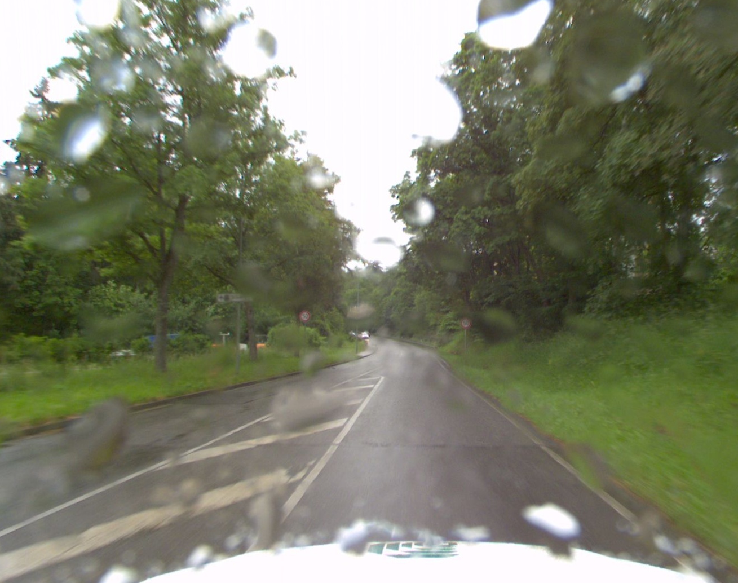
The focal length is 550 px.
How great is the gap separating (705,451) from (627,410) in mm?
3560

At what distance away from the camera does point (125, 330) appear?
2117 inches

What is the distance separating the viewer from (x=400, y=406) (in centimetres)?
1237

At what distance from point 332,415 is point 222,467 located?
15.0 ft

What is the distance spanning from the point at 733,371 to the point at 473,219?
21516 millimetres

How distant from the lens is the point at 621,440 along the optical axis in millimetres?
6842

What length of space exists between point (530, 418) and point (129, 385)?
10.5m

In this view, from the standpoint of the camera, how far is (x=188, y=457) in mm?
7224

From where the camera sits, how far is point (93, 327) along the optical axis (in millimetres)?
51544

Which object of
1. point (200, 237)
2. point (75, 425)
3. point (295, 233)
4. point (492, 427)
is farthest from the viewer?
point (295, 233)

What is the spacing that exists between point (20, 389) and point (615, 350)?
1633cm

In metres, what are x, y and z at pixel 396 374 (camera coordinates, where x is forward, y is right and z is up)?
(24.78, 1.34, -3.77)

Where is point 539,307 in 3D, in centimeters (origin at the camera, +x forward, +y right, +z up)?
(3180, 1021, -95)

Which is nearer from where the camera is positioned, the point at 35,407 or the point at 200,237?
the point at 35,407

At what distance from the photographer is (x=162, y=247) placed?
19.1 m

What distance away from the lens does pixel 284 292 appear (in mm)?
38034

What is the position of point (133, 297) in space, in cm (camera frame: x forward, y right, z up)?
(5531, -2271, -76)

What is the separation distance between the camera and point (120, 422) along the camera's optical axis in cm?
1064

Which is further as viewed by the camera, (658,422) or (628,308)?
(628,308)

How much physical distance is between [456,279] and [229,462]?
46.5 meters

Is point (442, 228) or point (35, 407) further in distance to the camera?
point (442, 228)

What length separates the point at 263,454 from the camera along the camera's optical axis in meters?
7.27

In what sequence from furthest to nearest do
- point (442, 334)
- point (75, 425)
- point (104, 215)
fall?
point (442, 334)
point (104, 215)
point (75, 425)
